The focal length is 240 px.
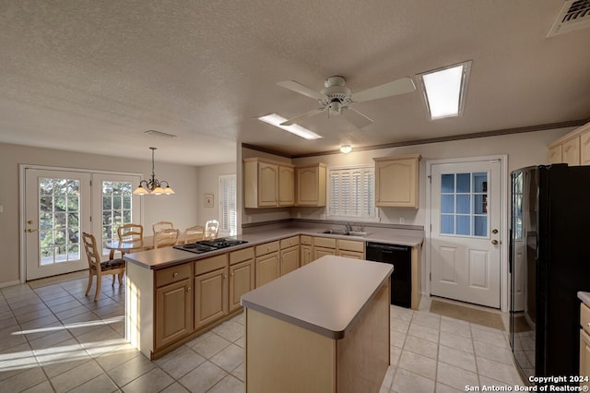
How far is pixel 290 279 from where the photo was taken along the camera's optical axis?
1.72 metres

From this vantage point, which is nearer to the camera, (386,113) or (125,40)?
(125,40)

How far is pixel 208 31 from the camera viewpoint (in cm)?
130

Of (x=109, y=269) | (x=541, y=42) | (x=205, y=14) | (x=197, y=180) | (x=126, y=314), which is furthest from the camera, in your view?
(x=197, y=180)

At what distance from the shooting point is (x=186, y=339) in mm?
2508

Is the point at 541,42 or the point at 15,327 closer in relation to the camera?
the point at 541,42

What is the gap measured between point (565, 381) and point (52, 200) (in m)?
7.12

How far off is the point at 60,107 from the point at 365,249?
12.9ft

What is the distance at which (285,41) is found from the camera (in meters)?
1.38

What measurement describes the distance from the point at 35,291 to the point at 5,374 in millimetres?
2371

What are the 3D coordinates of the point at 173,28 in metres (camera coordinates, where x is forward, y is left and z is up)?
(1.27, 0.64, 0.89)

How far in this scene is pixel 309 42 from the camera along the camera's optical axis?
4.56ft

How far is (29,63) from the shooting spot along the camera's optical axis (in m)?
1.59

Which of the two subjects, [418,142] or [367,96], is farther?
[418,142]

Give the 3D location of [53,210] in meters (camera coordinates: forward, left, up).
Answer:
(4.53, 4.56, -0.27)

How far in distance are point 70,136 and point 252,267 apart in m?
3.30

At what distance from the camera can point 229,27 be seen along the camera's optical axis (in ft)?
4.16

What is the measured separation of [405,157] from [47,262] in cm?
656

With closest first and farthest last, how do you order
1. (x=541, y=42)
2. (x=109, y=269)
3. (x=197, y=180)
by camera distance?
(x=541, y=42) < (x=109, y=269) < (x=197, y=180)

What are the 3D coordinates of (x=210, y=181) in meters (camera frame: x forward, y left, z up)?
(6.83, 2.40, 0.43)

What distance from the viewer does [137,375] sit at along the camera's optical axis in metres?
2.06

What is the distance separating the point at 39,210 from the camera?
14.3 ft

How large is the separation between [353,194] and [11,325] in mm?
4909
